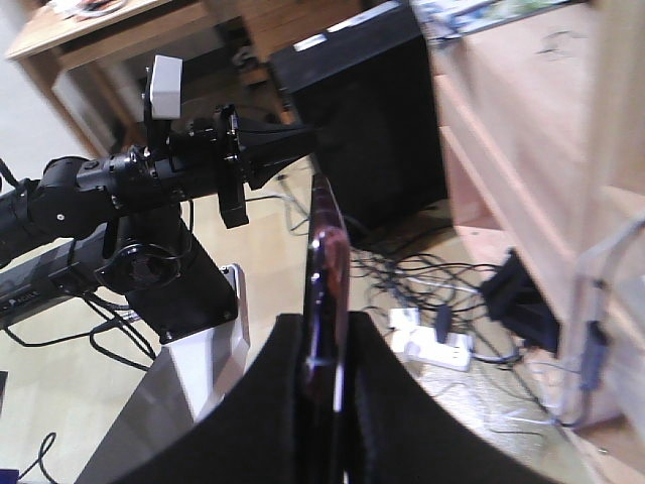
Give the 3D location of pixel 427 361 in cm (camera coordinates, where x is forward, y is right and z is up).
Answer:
(127.4, 26.9, -34.6)

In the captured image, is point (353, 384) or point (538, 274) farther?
point (538, 274)

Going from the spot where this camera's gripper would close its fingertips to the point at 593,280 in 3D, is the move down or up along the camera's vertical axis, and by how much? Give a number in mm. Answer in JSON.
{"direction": "down", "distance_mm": 37}

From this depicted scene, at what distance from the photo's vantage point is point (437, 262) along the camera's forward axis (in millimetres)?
1480

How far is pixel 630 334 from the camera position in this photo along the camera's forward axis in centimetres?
55.9

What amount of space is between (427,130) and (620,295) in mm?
942

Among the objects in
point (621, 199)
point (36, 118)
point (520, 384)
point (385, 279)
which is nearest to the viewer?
point (621, 199)

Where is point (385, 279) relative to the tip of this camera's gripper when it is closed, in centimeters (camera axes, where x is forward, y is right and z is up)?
(137.5, 19.0, -13.2)

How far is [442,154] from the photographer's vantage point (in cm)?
151.0

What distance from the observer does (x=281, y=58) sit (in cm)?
137.3

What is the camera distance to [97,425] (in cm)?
144.1

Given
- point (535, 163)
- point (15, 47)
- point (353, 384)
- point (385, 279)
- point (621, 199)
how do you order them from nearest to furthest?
point (353, 384), point (621, 199), point (535, 163), point (385, 279), point (15, 47)

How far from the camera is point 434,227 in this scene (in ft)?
5.179

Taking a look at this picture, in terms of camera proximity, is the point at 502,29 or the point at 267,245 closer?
the point at 502,29

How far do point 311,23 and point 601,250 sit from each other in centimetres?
146.0

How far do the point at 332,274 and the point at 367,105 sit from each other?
1.262m

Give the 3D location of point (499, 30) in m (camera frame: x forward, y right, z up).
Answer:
(0.781, 0.275, 0.304)

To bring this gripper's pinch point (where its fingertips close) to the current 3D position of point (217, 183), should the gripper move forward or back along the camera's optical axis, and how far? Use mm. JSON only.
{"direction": "forward", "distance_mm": 311}

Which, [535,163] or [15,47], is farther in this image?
[15,47]

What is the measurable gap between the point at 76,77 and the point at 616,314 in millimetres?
2259

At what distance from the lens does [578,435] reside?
97.7 centimetres

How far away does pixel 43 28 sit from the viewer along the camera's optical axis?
70.33 inches

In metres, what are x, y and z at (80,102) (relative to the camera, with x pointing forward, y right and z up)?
(2.176, -1.048, 0.536)

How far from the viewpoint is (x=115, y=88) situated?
2.358m

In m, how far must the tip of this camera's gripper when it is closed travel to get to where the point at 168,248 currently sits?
0.357

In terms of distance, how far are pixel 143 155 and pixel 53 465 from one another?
4.408ft

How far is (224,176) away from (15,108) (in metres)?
2.043
